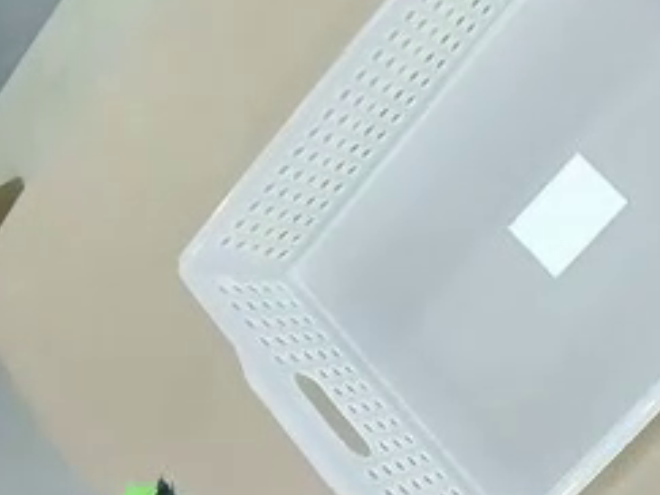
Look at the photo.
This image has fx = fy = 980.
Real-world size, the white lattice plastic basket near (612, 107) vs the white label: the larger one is the white lattice plastic basket.
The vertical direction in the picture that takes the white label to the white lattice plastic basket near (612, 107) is up.
